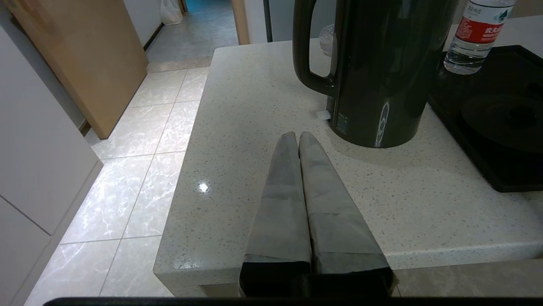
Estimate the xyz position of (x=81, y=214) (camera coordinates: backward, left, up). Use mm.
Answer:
(-1427, 977, -289)

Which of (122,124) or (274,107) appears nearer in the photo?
(274,107)

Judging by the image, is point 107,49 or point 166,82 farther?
point 166,82

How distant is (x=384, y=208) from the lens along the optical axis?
0.327 metres

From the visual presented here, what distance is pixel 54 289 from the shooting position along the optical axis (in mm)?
1164

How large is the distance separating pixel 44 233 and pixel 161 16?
3462 millimetres

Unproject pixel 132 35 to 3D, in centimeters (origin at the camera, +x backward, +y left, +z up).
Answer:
(-252.0, 126.5, 111.2)

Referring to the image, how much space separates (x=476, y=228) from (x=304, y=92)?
343mm

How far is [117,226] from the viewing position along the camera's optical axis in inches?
53.59

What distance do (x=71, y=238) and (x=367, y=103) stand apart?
1517 mm

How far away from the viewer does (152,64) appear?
2898 millimetres

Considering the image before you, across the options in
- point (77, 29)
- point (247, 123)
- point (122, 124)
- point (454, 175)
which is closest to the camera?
point (454, 175)

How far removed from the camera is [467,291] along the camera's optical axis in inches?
41.02

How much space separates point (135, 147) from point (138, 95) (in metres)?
0.771

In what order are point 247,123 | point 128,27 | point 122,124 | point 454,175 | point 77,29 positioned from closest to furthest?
1. point 454,175
2. point 247,123
3. point 77,29
4. point 122,124
5. point 128,27

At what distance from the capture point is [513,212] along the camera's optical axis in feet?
1.021

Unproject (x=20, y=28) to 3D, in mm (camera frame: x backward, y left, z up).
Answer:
(-1430, 1285, 663)

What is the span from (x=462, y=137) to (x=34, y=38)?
1921 mm

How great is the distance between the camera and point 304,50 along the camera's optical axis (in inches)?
13.22

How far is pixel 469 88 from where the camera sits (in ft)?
1.613

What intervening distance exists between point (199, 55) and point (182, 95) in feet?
2.888

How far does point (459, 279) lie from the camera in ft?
3.516

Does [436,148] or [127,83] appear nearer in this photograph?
[436,148]
